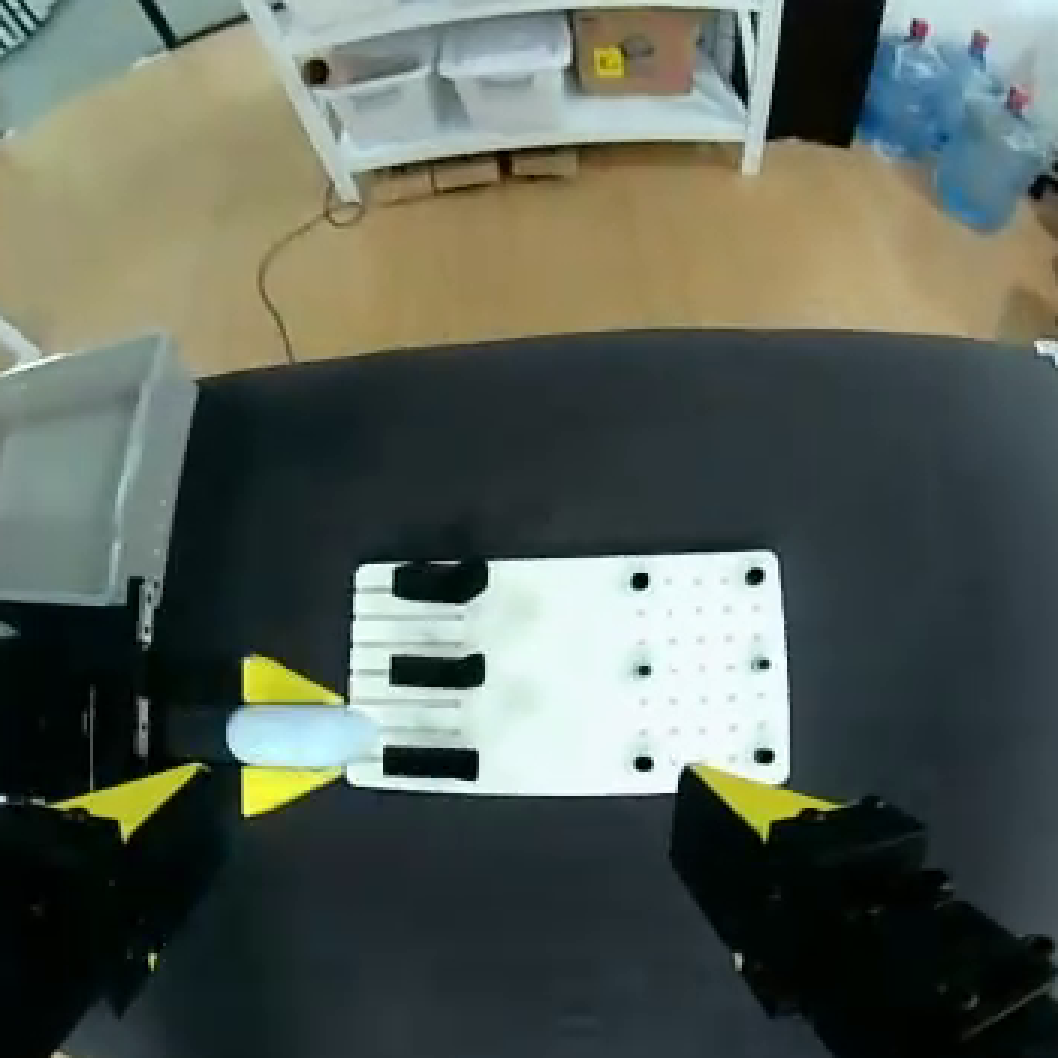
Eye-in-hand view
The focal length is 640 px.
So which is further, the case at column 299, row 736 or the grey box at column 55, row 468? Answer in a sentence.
In this photo, of the case at column 299, row 736 and the grey box at column 55, row 468, the more distant one is the grey box.
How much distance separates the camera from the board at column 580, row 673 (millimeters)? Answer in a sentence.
From where the picture was taken, the board at column 580, row 673 is about 405 mm away.
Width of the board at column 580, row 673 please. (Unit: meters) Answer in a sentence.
Width-wise, the board at column 580, row 673 comes in at 0.156 m.
